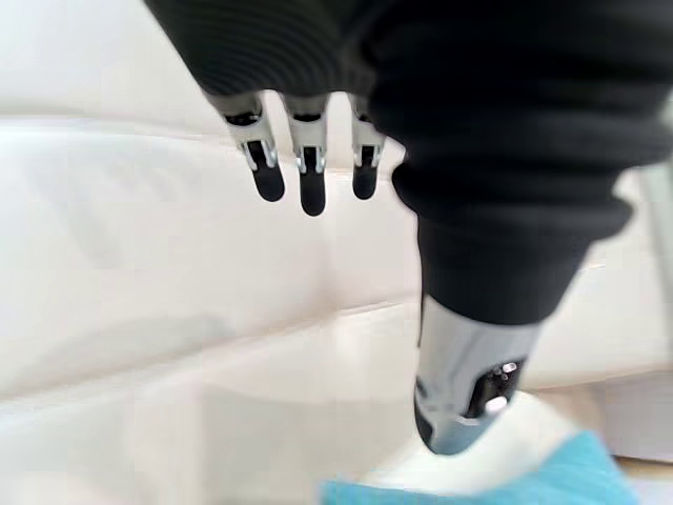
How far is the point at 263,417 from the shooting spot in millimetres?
252

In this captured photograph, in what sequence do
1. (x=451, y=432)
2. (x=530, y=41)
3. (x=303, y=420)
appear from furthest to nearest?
(x=303, y=420) → (x=451, y=432) → (x=530, y=41)

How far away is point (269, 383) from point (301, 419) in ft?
0.150

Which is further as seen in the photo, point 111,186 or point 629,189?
point 629,189

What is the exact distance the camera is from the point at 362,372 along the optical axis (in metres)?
0.345

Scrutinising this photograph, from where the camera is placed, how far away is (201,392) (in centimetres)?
22.5

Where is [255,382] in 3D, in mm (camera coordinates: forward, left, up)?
(254, 72, -97)

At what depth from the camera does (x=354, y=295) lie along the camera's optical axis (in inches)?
14.36

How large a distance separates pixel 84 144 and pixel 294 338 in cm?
21.1

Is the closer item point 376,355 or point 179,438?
point 179,438

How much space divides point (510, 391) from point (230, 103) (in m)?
0.114

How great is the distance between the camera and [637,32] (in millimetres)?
41

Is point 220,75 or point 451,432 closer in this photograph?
point 220,75

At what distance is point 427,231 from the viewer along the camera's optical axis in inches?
2.65

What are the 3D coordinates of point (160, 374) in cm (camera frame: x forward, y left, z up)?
(21.2, 12.2, -7.5)

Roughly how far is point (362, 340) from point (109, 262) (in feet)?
0.804

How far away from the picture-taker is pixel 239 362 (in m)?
0.249

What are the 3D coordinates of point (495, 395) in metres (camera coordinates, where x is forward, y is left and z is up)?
(0.083, -0.039, -0.035)

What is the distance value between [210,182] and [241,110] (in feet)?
0.568

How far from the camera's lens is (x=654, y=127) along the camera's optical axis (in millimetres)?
48

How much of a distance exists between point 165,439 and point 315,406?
124 mm

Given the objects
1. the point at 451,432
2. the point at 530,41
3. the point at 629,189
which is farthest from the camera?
the point at 629,189

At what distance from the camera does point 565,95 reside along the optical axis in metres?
0.045
